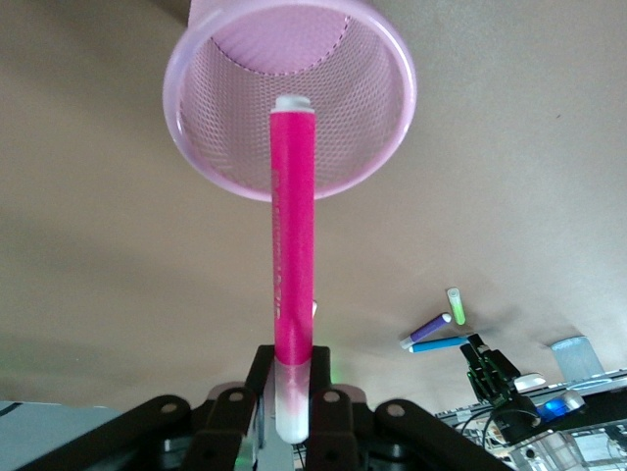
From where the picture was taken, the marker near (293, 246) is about 13 centimetres away.
